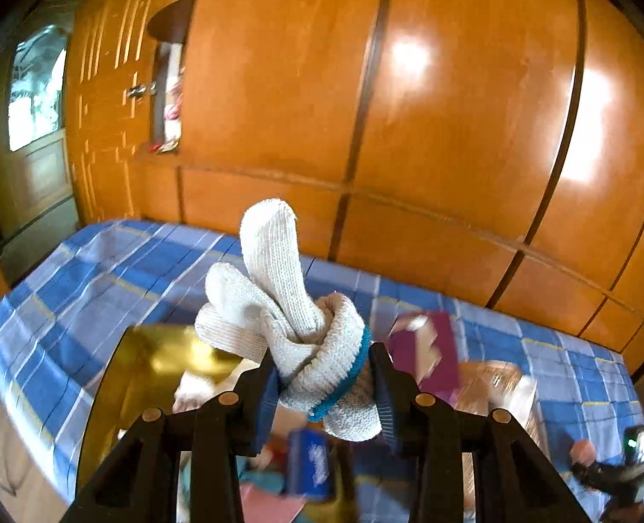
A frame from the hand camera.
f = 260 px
[request] The spot at pixel (336, 260) is how far from the camera?
[reply] The camera is 54.9cm from the spot at pixel (336, 260).
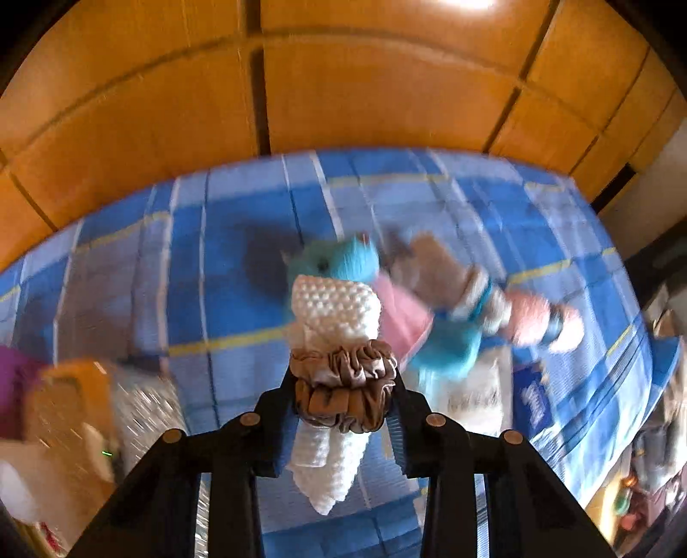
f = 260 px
[request] The spot at pixel (262, 455) is how far from the camera?
[reply] The camera is 6.3cm from the spot at pixel (262, 455).
